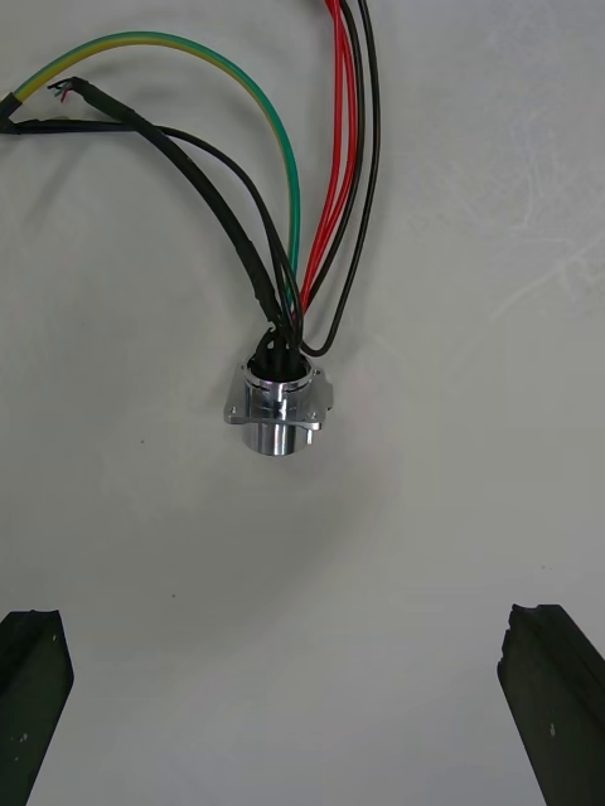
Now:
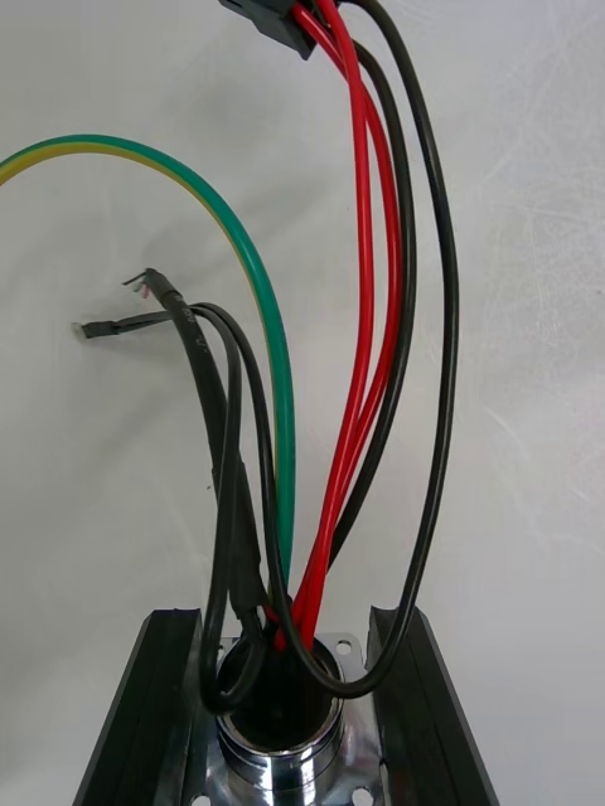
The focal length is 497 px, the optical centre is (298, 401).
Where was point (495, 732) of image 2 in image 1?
[417, 617]
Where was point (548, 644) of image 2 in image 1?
[447, 532]
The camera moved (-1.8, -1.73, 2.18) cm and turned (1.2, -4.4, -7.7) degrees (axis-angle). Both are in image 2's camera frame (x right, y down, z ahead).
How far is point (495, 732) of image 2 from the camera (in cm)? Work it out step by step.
Match in image 1: (417, 617)
Lens distortion: too large to triangulate
Estimated depth: about 16.8 cm
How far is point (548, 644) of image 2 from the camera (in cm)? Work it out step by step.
Match in image 1: (447, 532)
Lens distortion: small
With the camera's turn undone = (447, 532) rotated by (-1.2, 4.4, 7.7) degrees = (470, 569)
Parallax in x = 470 - 548 = -78 px
Pixels from centre = 470 - 298 = 172 px
Depth = (focal length * move right - pixels from centre * move ahead) / parallax = (497 * (-1.8) - 172 * 2.18) / (-78) = (-894.6 - 374.96) / (-78) = -1269.56 / (-78) = 16.3 cm
